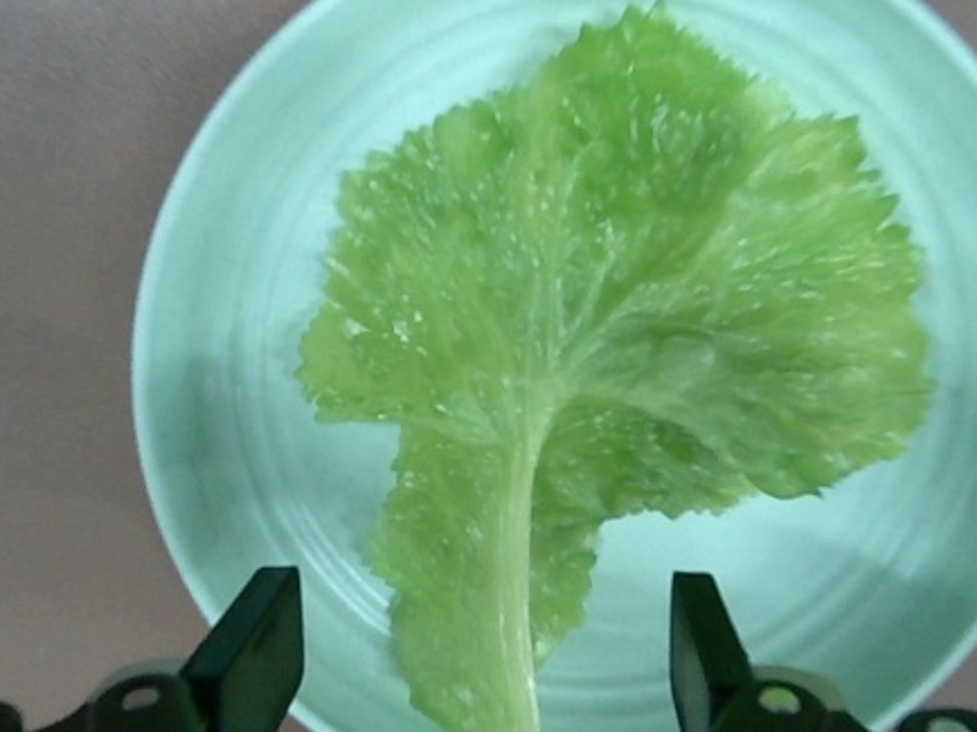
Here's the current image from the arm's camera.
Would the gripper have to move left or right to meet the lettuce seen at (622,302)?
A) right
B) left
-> A) right
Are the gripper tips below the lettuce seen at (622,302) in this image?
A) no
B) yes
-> B) yes
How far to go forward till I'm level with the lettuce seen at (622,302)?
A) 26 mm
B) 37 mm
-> A) 26 mm
